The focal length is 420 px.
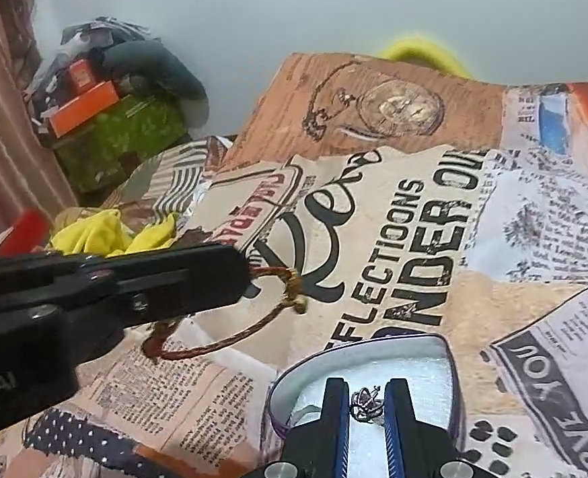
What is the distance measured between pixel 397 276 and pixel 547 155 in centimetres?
35.6

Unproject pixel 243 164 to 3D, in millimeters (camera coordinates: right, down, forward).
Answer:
(-77, -112, 616)

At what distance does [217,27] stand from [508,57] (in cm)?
108.4

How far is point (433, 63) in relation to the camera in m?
1.26

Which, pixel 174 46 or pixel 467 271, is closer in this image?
pixel 467 271

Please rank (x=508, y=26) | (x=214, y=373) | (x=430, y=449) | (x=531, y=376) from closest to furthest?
(x=430, y=449) < (x=531, y=376) < (x=214, y=373) < (x=508, y=26)

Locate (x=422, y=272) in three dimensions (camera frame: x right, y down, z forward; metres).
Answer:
(0.094, 0.024, 0.294)

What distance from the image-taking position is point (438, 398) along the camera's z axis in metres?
0.18

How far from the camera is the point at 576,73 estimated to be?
1.06 meters

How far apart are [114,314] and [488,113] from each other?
0.66 m

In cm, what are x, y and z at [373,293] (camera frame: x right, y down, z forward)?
(5.8, 4.0, 29.6)

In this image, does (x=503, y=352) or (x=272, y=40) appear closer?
(x=503, y=352)

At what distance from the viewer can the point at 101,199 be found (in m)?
1.67

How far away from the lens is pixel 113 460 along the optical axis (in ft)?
0.63

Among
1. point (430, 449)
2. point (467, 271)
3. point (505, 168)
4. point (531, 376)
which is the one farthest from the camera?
point (505, 168)

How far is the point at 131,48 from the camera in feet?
4.76

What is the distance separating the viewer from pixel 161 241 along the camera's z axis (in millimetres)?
646

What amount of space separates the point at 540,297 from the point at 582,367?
6.4 cm

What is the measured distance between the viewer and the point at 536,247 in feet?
0.92

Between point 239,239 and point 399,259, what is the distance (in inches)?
6.05

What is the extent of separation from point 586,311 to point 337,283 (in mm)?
180

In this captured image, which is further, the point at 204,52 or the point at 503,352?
the point at 204,52

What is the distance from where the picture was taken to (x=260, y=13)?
4.598 ft
